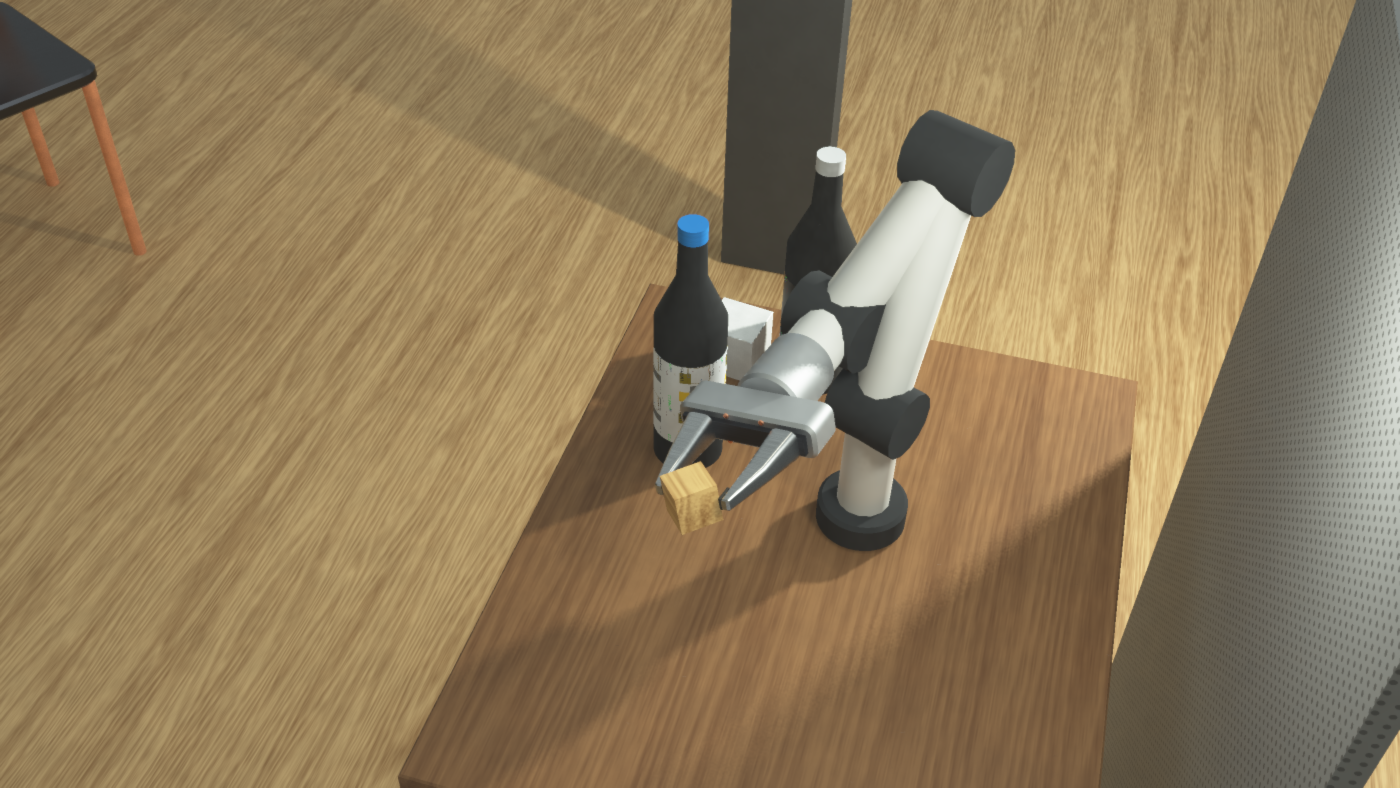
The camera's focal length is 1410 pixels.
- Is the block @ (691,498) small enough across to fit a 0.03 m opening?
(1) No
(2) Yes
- (1) No
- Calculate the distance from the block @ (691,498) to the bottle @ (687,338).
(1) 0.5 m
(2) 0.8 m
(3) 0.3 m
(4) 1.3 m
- (3) 0.3 m
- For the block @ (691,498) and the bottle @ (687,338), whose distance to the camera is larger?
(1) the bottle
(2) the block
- (1) the bottle
